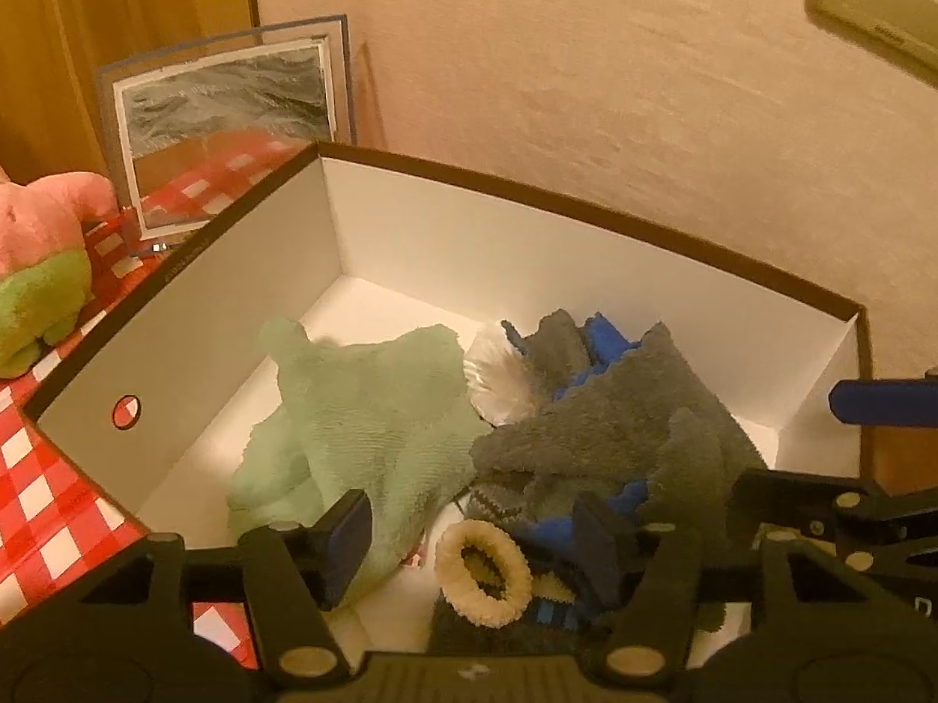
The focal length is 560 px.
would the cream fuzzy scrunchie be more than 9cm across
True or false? False
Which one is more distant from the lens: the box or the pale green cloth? The box
